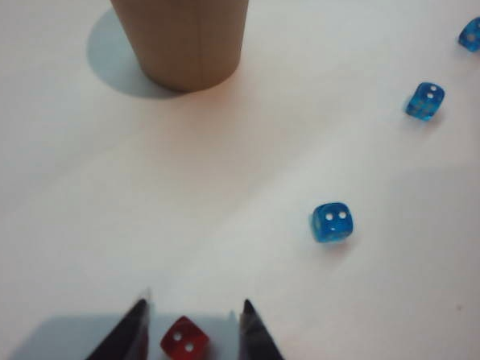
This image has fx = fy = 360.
**Question:** How far should the end effector advance along its axis to be level with the paper cup at (180, 23)? Use centimetres.
**Answer:** 7.8 cm along the approach axis.

**Question:** How far should the end effector advance along its axis to be level with the red die at (186, 343)? Use centimetres.
**Answer:** 0.7 cm along the approach axis.

**Question:** Aligning with the red die at (186, 343). Lateral correction? Vertical correction? Use centimetres.
**Answer:** Translate 0.4 cm to the left and 2.1 cm down.

